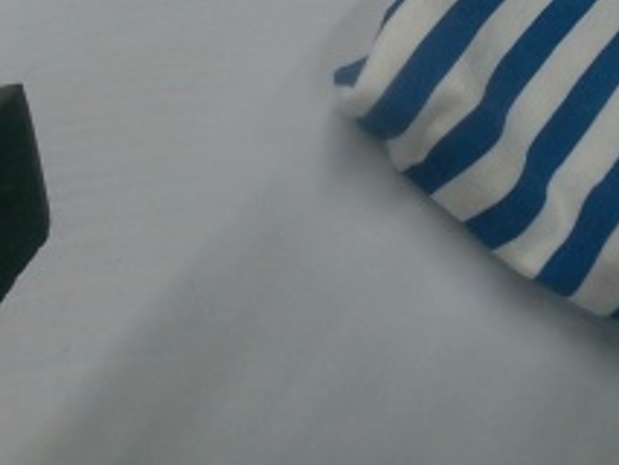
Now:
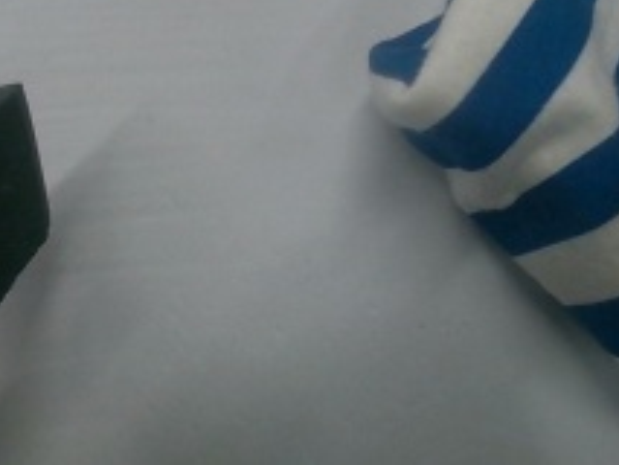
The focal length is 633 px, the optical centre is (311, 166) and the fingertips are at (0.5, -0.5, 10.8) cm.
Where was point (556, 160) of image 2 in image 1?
[444, 127]
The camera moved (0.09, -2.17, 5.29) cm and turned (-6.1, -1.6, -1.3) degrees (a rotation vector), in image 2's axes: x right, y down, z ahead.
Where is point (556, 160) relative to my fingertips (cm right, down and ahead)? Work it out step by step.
Match in image 1: (444, 127)
Lens distortion: small
With the camera's turn undone = (444, 127) rotated by (6.1, 1.6, 1.3) degrees = (466, 61)
Disparity in y = 61 - 160 = -99 px
Pixels from centre = 61 - 166 = -105 px
Depth = (focal length × move down - pixels from centre × move ahead) / disparity = (633 × (-2.17) - (-105) × 5.29) / (-99) = (-1373.61 - (-555.45)) / (-99) = -818.16 / (-99) = 8.3 cm
Right of the camera = (x - centre x) × depth / focal length = (556 - 311) × 8.3 / 633 = 3.2 cm
Down from the camera = (y - centre y) × depth / focal length = (160 - 166) × 8.3 / 633 = -0.1 cm
Offset = (right, down, depth) - fingertips = (3.2, -0.1, 8.3) - (0.5, -0.5, 10.8) = (2.7, 0.4, -2.5) cm
Is that point where the fingertips would close? maybe
